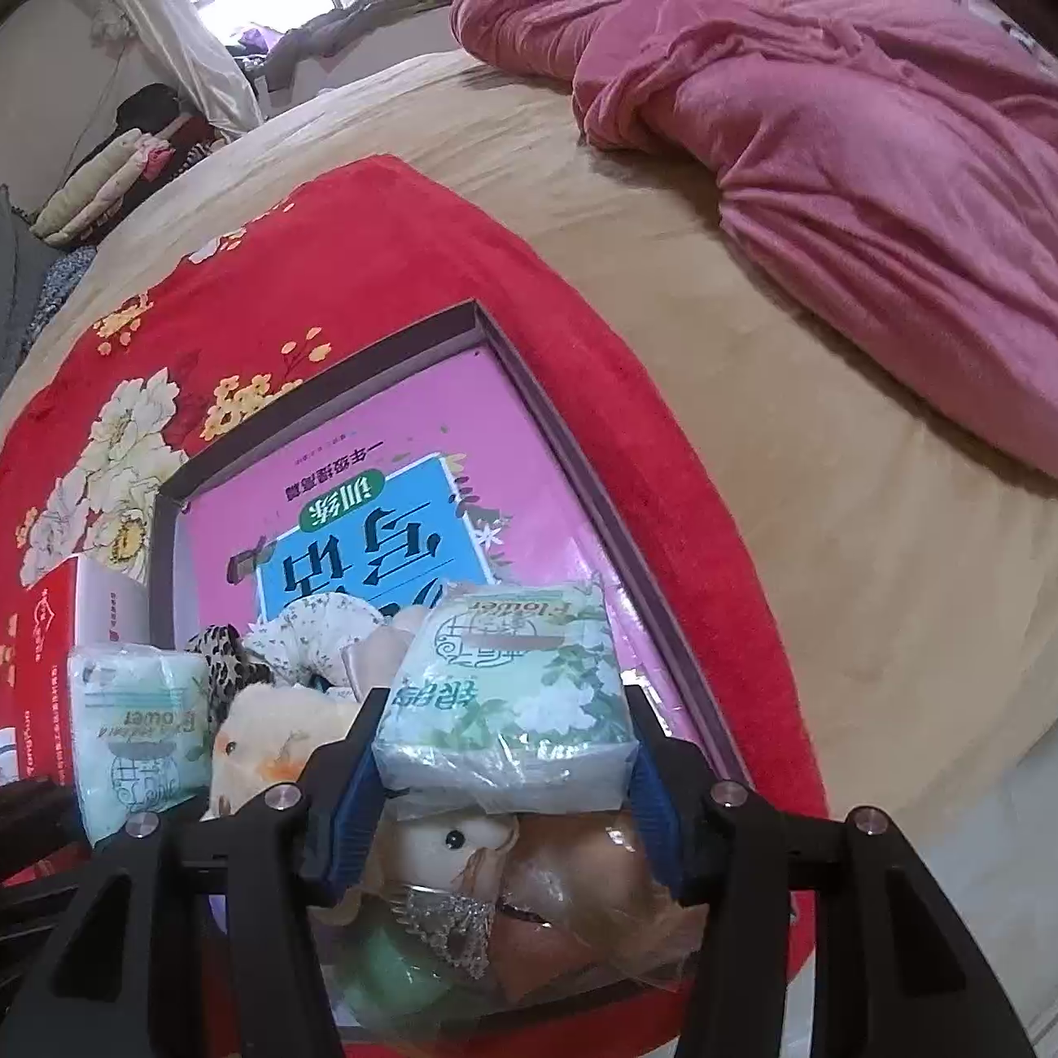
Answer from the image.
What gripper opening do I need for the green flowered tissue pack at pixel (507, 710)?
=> It measures about 5.3 cm.
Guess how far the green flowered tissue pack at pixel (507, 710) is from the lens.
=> 10.4 cm, roughly.
